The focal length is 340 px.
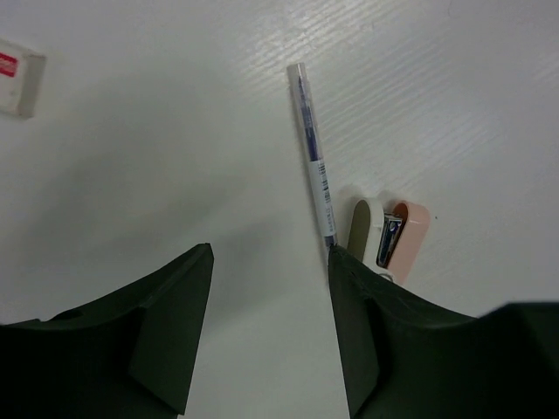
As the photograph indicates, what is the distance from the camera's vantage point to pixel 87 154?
17.9cm

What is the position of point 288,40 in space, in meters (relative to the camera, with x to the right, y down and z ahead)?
(0.003, -0.088, 0.177)

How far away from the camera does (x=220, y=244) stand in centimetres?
20.9

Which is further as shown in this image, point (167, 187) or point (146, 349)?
point (167, 187)

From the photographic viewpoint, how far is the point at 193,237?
0.672 ft

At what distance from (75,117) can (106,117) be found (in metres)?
0.015

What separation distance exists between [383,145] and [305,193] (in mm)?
55

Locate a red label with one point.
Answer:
(7, 64)

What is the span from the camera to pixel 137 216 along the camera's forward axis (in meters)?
0.195

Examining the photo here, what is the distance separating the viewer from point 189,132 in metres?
0.184

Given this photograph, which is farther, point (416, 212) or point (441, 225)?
point (441, 225)

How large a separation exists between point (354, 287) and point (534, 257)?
0.770 ft

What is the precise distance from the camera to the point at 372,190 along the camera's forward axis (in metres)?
0.215

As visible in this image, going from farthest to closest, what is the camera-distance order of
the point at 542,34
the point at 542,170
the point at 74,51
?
1. the point at 542,170
2. the point at 542,34
3. the point at 74,51

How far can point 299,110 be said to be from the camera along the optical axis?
7.47 inches

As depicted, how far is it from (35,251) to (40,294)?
0.028m

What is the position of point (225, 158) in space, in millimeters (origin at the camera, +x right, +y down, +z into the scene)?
(-32, -29, 192)

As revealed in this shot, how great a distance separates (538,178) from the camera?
233 mm
